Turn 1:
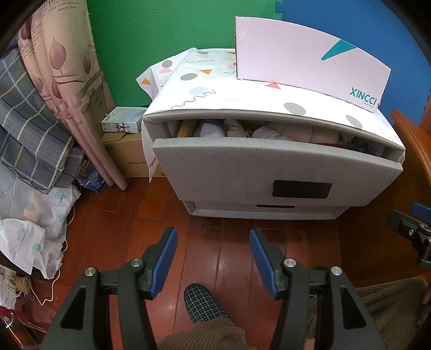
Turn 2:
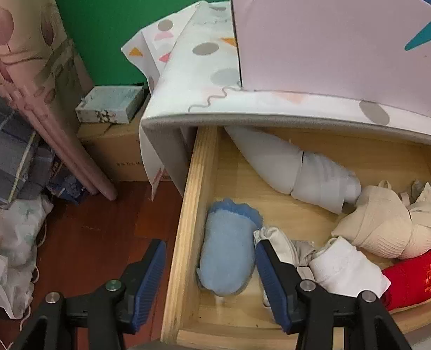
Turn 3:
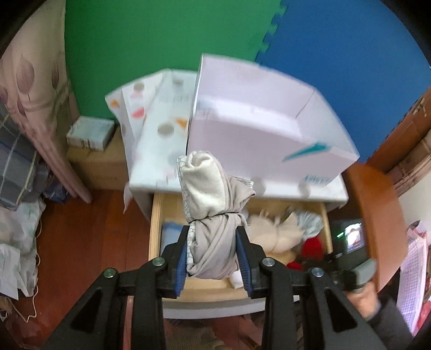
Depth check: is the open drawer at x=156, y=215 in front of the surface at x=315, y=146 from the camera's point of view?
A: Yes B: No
B
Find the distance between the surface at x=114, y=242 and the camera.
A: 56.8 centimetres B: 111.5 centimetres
A
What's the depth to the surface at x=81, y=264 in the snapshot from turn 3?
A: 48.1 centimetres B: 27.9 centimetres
A
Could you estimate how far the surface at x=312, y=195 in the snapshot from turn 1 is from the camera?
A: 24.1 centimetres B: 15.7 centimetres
A
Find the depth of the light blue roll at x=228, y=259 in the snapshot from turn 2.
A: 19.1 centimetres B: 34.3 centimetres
A
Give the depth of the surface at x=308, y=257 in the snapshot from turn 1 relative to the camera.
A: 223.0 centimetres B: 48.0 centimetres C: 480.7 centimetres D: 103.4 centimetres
B
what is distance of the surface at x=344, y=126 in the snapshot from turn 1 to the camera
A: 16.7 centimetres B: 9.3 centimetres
A
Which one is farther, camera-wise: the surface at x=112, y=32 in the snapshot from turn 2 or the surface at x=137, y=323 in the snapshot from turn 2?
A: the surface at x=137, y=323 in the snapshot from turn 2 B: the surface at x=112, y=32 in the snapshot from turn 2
B
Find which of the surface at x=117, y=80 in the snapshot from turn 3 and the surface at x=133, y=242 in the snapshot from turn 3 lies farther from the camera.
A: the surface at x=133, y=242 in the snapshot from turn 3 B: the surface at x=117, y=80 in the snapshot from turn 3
A
